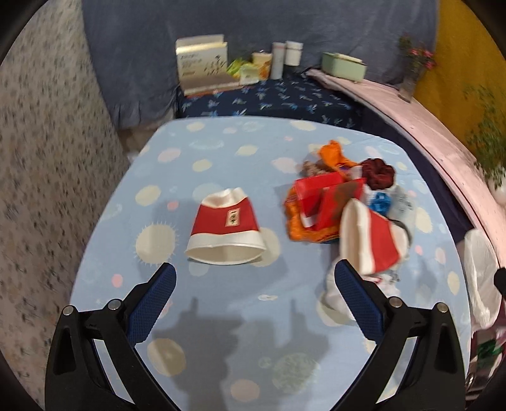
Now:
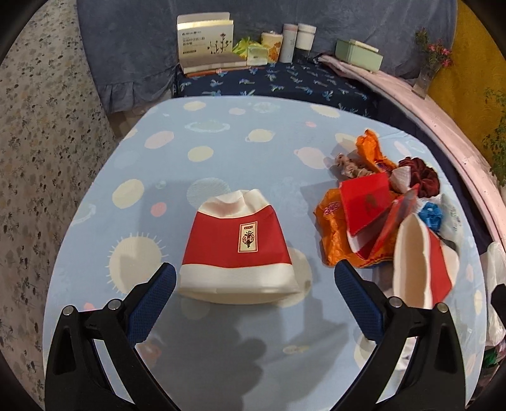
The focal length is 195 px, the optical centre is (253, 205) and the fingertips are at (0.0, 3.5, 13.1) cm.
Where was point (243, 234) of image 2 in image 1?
[230, 217]
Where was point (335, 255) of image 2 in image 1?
[295, 231]
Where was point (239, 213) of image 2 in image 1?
[228, 203]
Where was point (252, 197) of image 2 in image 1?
[237, 192]
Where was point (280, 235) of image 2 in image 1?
[254, 216]
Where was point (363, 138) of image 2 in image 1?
[326, 146]
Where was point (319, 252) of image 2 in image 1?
[285, 230]
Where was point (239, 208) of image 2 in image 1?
[228, 200]
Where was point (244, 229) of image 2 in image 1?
[231, 213]
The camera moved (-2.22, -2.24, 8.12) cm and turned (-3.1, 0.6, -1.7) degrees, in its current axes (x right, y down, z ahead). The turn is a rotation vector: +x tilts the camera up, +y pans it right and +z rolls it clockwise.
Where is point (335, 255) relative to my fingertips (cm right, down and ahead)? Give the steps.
In image 1: (295, 231)
Lens distortion: too large to triangulate
Depth ~ 15.1 cm
Right of the camera ~ 6.9 cm
Down from the camera ~ 4.3 cm
Offset = (right, down, depth) - fingertips = (6.9, 4.3, 15.1) - (0.0, 3.5, 13.1) = (6.9, 0.8, 2.0) cm
Is that point where the fingertips would close? no
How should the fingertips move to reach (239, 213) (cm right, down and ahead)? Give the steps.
In image 1: (228, 203)
Lens distortion: small
With the camera's turn undone = (228, 203) rotated by (3.1, -0.6, 1.7) degrees = (226, 192)
Disparity in y = 192 - 213 = -21 px
Pixels from centre = 192 - 205 = -13 px
Depth = (focal length * move down - pixels from centre * move ahead) / disparity = (195 * (-2.24) - (-13) * 8.12) / (-21) = (-436.8 - (-105.56)) / (-21) = -331.24 / (-21) = 15.8 cm
Right of the camera = (x - centre x) * depth / focal length = (239 - 253) * 15.8 / 195 = -1.1 cm
Down from the camera = (y - centre y) * depth / focal length = (213 - 205) * 15.8 / 195 = 0.6 cm
Offset = (right, down, depth) - fingertips = (-1.1, 0.6, 15.8) - (0.0, 3.5, 13.1) = (-1.1, -2.9, 2.7) cm
Is that point where the fingertips would close? no
